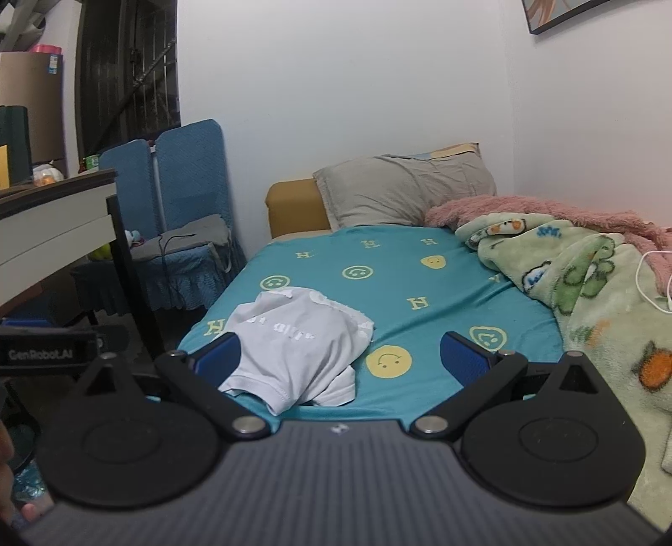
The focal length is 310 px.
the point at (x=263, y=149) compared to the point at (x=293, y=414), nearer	point at (x=293, y=414)
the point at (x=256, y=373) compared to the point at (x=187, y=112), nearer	point at (x=256, y=373)
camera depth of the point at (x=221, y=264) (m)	1.122
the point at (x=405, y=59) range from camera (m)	1.118
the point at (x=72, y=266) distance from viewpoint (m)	1.023
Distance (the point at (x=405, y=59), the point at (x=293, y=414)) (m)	1.341
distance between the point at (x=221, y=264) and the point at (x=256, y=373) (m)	0.843
